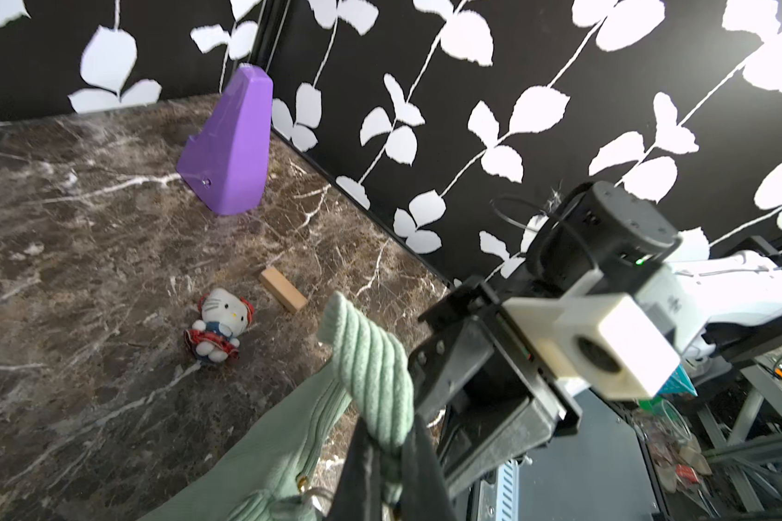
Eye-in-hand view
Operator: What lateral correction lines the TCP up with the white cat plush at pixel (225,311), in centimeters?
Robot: Estimate: 19.6 cm left.
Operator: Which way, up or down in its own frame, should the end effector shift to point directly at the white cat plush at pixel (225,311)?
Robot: You'd move down.
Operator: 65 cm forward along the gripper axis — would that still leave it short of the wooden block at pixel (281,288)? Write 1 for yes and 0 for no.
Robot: 0
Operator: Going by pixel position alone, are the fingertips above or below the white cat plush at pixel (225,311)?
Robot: The fingertips appear below the white cat plush at pixel (225,311) in the photo.
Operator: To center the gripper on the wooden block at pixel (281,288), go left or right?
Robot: Left!
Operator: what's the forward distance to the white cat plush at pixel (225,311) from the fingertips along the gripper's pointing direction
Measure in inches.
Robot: That'd be 9.3 in.
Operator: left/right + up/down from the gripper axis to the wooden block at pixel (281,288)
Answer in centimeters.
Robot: You'd move 16.4 cm left and 16.5 cm down.
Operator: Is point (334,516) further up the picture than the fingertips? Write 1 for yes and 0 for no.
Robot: 0.
